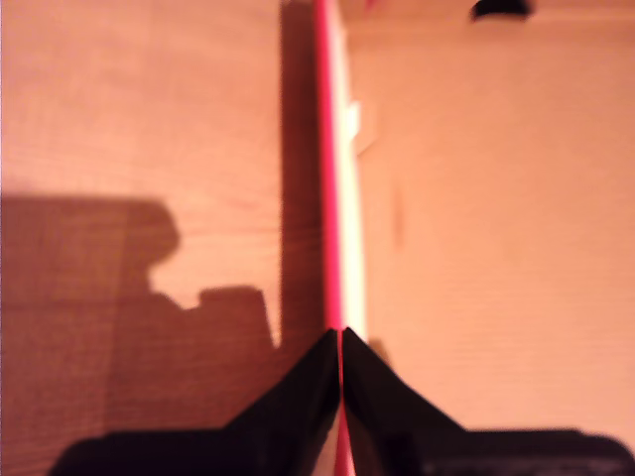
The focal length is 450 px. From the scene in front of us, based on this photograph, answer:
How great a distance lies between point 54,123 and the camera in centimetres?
21.6

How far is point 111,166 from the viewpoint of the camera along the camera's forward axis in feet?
0.728

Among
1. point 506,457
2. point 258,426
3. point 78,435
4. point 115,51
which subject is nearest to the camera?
point 506,457

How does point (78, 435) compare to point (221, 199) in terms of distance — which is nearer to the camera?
point (78, 435)

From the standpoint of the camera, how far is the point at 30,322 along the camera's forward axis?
0.188 m

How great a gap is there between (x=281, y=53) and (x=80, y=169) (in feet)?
0.469

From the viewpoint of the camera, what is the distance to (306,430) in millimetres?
79

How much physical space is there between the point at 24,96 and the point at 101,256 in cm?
8.6

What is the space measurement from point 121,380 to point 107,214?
0.077 metres

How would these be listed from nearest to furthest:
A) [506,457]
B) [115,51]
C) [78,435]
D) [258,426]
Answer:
1. [506,457]
2. [258,426]
3. [78,435]
4. [115,51]

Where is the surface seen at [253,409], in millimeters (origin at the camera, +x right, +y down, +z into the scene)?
(-15, 31, 87)

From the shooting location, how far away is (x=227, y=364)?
21.6 centimetres

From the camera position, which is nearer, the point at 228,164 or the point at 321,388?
the point at 321,388

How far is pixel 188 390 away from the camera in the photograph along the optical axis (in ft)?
0.672

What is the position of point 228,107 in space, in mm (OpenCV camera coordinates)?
(-58, -81, 260)

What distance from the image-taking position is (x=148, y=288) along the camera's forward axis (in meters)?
0.212

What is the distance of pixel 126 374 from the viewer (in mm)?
197

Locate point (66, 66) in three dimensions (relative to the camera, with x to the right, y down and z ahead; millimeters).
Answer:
(-131, -91, 227)

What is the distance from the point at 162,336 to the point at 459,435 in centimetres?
17.9

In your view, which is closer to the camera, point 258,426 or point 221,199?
point 258,426

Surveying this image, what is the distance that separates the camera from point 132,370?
0.652ft

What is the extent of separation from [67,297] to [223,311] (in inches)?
2.66

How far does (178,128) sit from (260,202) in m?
0.059
